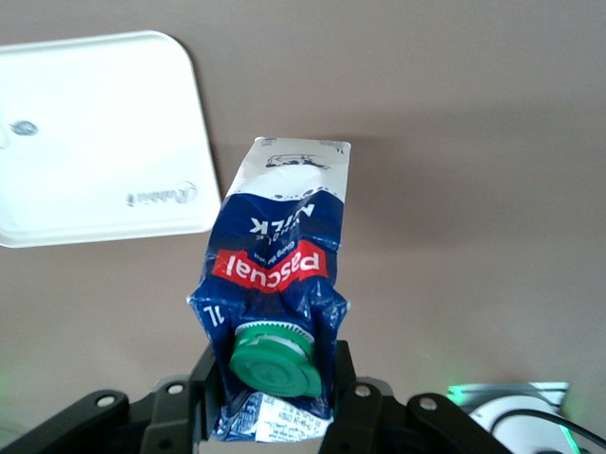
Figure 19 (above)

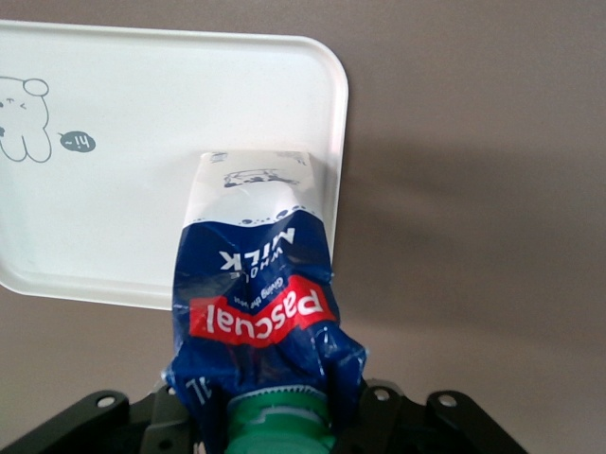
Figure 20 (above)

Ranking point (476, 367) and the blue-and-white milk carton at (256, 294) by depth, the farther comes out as point (476, 367).
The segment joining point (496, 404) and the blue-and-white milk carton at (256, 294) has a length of 331 millimetres.
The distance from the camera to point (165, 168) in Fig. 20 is 283 millimetres.
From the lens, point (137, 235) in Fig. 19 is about 461 millimetres away.
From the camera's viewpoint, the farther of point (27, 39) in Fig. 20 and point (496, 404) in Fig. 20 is point (496, 404) in Fig. 20.
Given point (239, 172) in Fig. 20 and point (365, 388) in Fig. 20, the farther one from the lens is point (239, 172) in Fig. 20.
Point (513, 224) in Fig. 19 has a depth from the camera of 456 millimetres.
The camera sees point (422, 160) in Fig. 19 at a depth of 419 millimetres.
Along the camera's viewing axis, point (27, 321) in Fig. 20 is 364 millimetres out.
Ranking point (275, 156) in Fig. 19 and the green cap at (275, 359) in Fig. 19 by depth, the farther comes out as point (275, 156) in Fig. 19.
